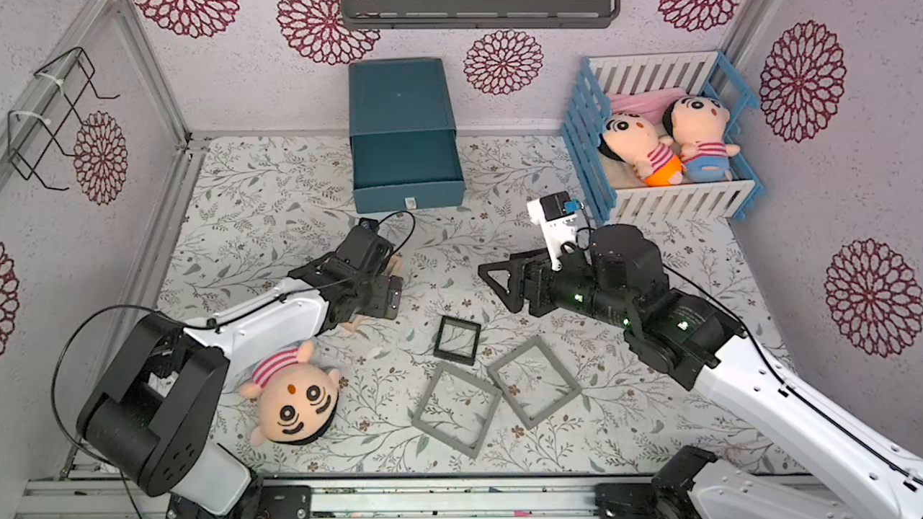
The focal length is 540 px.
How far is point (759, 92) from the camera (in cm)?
104.5
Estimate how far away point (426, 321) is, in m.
0.948
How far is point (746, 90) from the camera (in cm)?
103.1
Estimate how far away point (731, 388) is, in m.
0.490
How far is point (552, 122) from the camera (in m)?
1.278
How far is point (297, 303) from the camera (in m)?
0.600
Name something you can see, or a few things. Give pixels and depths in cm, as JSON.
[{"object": "plush doll blue pants", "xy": [698, 122], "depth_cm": 104.5}, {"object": "blue white toy crib", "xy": [648, 135], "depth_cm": 103.8}, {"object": "plush doll orange pants", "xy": [630, 139], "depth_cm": 104.9}, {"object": "black brooch box", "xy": [457, 339], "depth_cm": 93.0}, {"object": "large plush doll head", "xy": [297, 406], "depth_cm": 76.7}]
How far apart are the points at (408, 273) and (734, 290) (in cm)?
60.2
